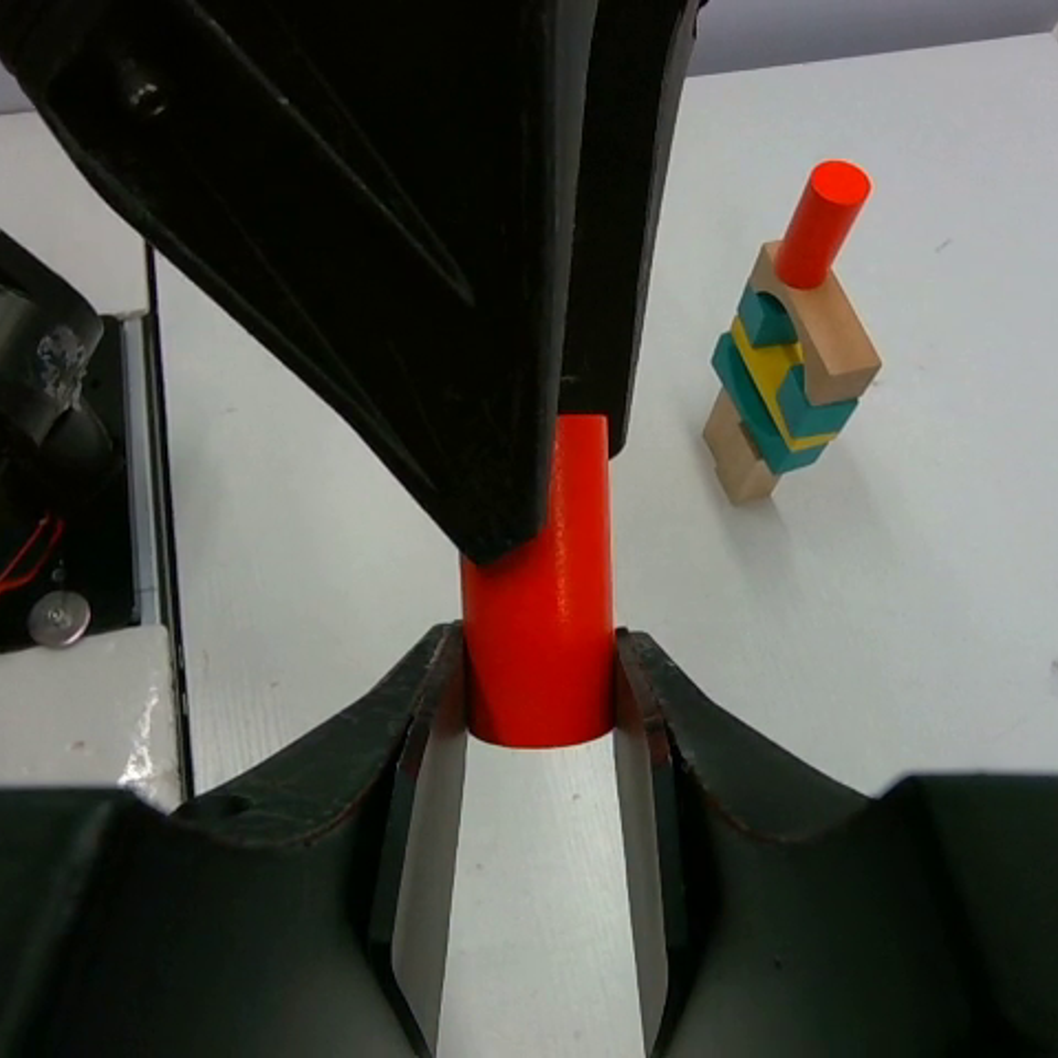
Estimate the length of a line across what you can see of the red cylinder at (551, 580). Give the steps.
Actual span ≈ 2.3 cm
Edges: (461, 583), (611, 579)
Span in pixels = √((611 - 461)² + (583 - 579)²) = 150 px
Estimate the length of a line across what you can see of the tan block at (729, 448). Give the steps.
Actual span ≈ 5.2 cm
Edges: (710, 416), (758, 497)
Span in pixels = √((758 - 710)² + (497 - 416)²) = 94 px
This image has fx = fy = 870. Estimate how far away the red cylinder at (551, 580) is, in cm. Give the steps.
Distance from the camera = focal length · actual span / span in pixels = 870 · 2.3 / 150 = 13.3 cm
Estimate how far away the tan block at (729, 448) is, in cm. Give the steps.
Distance from the camera = focal length · actual span / span in pixels = 870 · 5.2 / 94 = 48.1 cm
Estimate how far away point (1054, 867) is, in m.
0.03
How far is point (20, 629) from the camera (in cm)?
42.6
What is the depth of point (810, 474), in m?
0.49
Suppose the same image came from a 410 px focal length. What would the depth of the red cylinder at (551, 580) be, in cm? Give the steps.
Distance from the camera = focal length · actual span / span in pixels = 410 · 2.3 / 150 = 6.3 cm
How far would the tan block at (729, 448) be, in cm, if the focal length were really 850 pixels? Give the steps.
Distance from the camera = focal length · actual span / span in pixels = 850 · 5.2 / 94 = 47.0 cm
